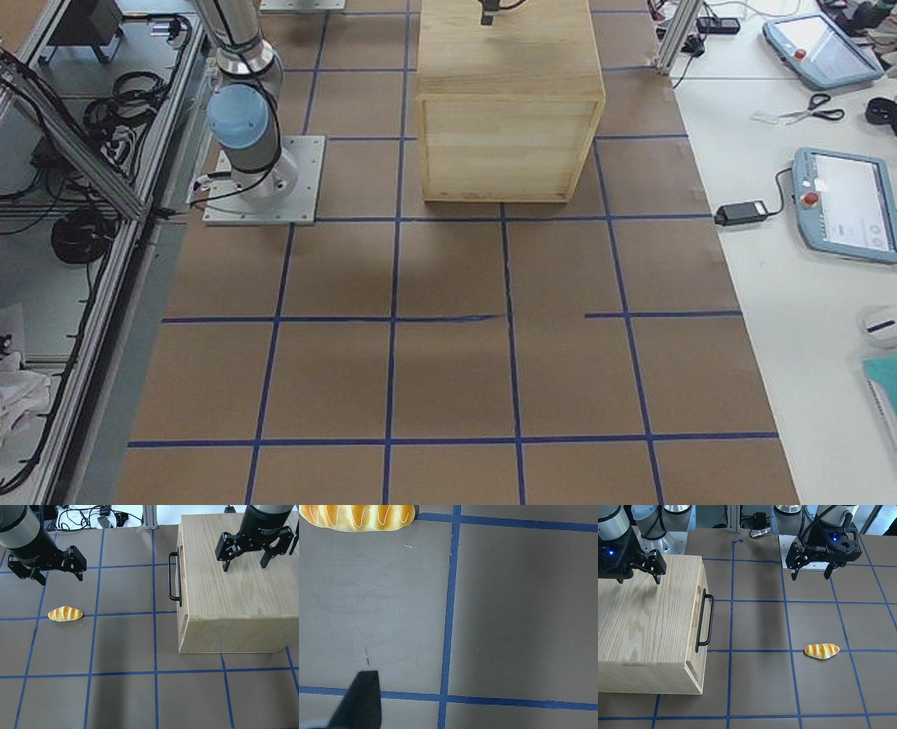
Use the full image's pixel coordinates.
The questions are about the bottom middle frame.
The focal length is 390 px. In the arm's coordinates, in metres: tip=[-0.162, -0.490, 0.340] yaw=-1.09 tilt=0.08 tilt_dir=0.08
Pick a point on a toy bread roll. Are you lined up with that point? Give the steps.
Toy bread roll: pixel (357, 507)
Spot straight below the gripper: (477, 583)
Error right in the picture ~ -0.124 m
Error up in the picture ~ 0.085 m
Picture right, in the arm's axes = (cos(yaw), sin(yaw)) = (cos(-1.09), sin(-1.09)) = (0.462, -0.887)
Picture up, in the arm's axes = (-sin(yaw), cos(yaw)) = (0.887, 0.462)
Move = error right * picture right + error up * picture up = -0.124 * (0.462, -0.887) + 0.085 * (0.887, 0.462) = (0.018, 0.149) m
Target = tip + move = (-0.162, -0.490) + (0.018, 0.149) = (-0.144, -0.341) m
Length of the move = sqrt(0.018**2 + 0.149**2) = 0.150 m
Lined up (within 0.02 m)? 0.150 >= 0.02, so no
